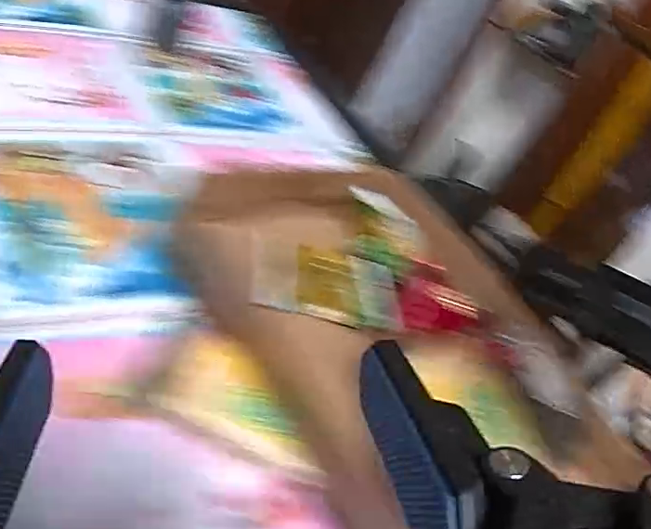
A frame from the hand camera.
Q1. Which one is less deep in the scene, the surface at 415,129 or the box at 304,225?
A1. The box at 304,225.

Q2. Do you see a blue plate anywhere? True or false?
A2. False.

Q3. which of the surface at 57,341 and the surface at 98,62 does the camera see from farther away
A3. The surface at 98,62.

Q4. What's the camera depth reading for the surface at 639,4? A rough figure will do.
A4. 1045 mm.

